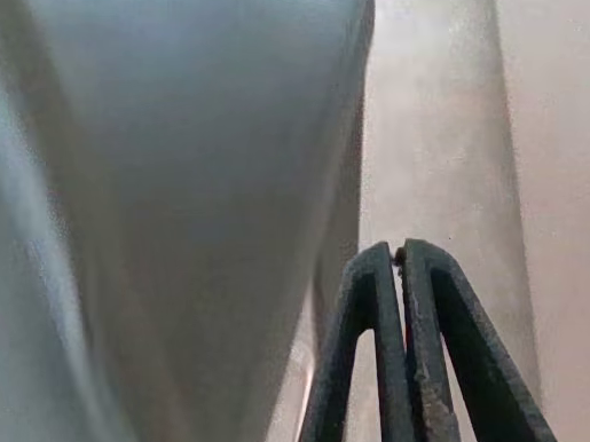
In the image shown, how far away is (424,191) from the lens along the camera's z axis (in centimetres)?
127.6

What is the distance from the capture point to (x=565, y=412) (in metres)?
0.744

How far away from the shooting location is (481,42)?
5.201ft

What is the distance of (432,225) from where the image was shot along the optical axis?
3.970 ft

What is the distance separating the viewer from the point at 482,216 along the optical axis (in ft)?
4.002

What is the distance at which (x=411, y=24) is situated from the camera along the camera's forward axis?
1644 mm
